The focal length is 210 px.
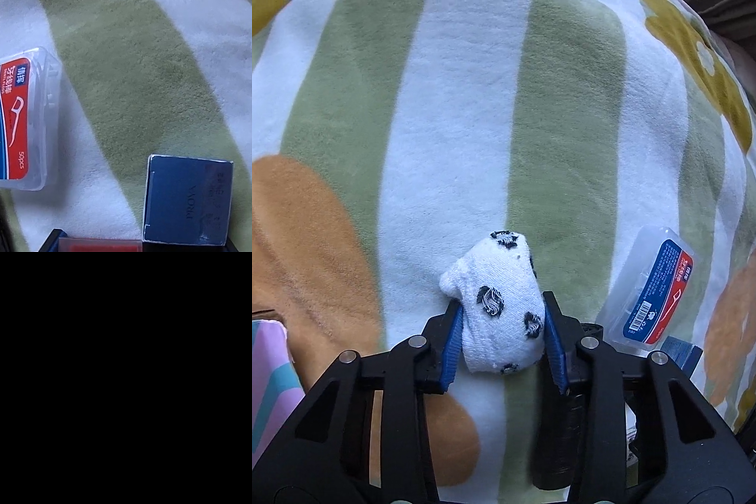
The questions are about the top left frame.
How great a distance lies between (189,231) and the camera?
80mm

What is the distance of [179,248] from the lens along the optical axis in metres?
0.087

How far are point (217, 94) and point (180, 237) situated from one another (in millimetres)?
93

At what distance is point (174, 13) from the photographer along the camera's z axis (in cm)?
14.2

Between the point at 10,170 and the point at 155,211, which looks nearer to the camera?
the point at 155,211

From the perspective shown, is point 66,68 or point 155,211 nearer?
point 155,211

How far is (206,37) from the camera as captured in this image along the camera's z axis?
137mm

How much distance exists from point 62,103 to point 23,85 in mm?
31

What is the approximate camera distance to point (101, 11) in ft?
0.494

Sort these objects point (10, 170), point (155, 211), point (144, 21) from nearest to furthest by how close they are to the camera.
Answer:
1. point (155, 211)
2. point (10, 170)
3. point (144, 21)

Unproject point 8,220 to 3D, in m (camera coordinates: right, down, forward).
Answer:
(-0.090, 0.065, 0.131)

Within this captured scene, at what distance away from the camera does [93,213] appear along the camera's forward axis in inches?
4.91

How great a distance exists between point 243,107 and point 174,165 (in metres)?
0.072

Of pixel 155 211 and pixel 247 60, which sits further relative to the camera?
pixel 247 60

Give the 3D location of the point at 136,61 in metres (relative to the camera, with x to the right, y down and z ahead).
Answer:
(0.006, -0.044, 0.141)

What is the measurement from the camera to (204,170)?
87 mm

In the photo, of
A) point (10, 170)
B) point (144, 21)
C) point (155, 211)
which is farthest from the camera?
point (144, 21)

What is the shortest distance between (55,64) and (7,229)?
0.127 metres

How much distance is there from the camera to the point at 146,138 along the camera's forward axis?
0.433ft

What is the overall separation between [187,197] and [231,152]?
0.055 meters

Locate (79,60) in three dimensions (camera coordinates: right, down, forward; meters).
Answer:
(-0.033, -0.048, 0.147)

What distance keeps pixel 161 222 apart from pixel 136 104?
78mm

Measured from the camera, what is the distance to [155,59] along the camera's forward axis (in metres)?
0.140
